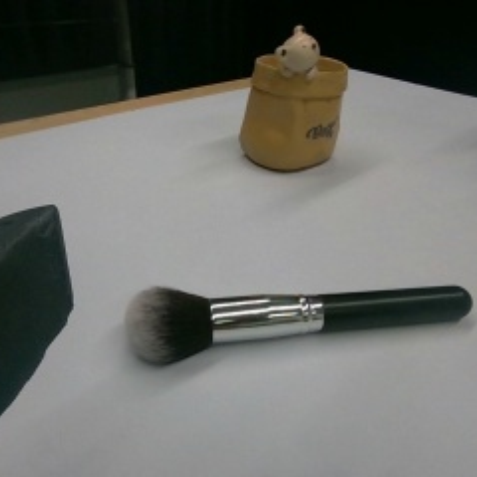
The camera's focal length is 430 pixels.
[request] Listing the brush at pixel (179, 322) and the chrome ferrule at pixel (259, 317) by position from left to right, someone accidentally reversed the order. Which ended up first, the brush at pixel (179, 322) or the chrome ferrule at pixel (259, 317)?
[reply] the chrome ferrule
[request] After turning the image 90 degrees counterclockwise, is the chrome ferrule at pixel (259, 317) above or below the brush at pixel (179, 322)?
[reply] above
